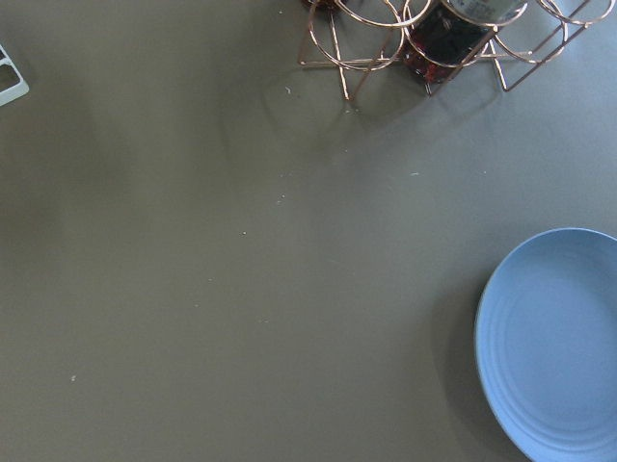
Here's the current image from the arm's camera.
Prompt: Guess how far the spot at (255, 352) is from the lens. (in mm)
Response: approximately 368 mm

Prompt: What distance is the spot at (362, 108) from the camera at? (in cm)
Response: approximately 43.7 cm

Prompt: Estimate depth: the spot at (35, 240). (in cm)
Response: approximately 35.3 cm

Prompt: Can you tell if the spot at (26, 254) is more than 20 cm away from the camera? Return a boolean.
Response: true

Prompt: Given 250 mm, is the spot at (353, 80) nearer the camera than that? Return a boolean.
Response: false

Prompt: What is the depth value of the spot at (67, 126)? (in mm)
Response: approximately 378 mm

